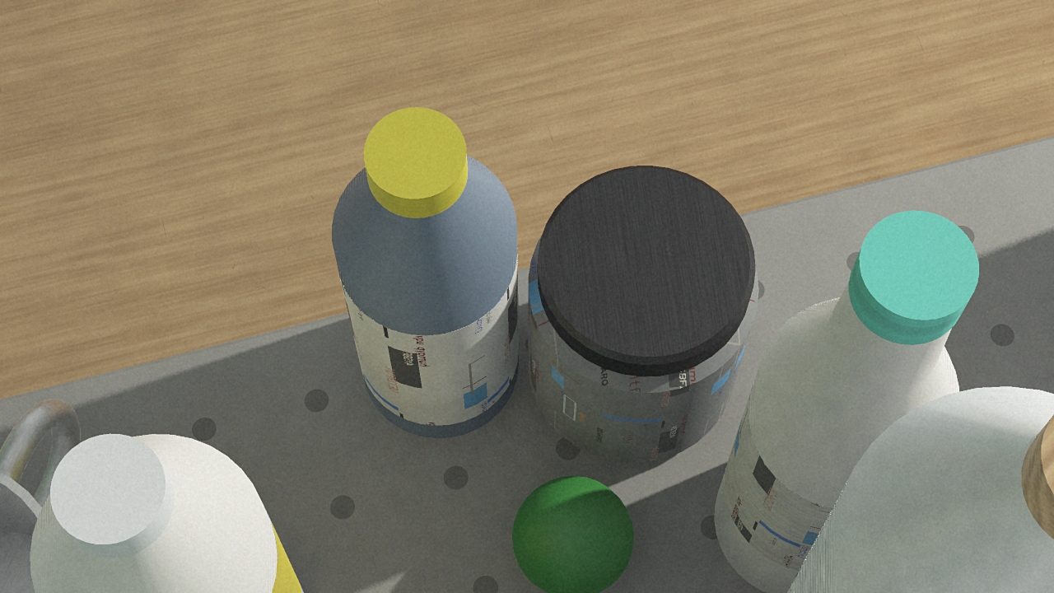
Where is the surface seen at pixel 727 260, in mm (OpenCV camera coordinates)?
(66, -12, 610)

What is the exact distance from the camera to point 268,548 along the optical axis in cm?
53.9

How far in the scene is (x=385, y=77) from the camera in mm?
1638

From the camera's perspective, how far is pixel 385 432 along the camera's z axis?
0.69 metres

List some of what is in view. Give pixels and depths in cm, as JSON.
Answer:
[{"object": "jar", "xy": [639, 312], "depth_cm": 60.3}]

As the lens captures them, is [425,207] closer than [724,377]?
Yes

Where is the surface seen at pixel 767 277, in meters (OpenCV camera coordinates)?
(0.093, -0.007, 0.718)

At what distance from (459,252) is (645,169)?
8.6 centimetres

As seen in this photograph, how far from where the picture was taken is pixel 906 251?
0.47 metres

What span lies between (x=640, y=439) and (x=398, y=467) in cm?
9.3

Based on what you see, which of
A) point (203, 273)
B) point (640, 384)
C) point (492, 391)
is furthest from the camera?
point (203, 273)

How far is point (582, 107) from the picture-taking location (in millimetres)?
1626

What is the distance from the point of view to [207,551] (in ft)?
1.69

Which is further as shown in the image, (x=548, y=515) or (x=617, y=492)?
(x=617, y=492)

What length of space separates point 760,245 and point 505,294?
0.510 ft

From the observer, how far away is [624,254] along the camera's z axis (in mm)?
611

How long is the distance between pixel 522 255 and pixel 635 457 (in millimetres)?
900

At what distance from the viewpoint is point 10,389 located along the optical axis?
152.5cm
